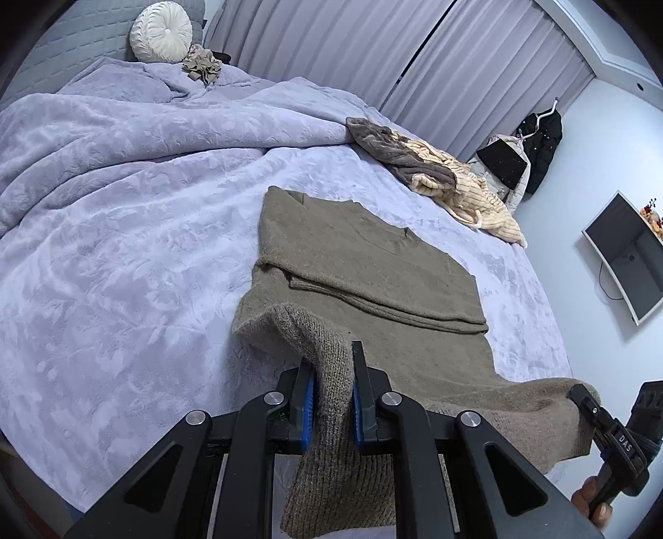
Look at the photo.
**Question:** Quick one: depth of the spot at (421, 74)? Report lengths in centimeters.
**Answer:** approximately 126.3 centimeters

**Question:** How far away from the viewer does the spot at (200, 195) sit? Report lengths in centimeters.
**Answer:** approximately 34.3 centimeters

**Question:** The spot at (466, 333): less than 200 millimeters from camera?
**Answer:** no

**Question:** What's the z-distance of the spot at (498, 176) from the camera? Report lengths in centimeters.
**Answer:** approximately 152.4 centimeters

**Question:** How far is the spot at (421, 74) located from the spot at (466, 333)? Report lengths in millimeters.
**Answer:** approximately 1809 millimeters

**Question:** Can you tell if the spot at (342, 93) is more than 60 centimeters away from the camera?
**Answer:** yes

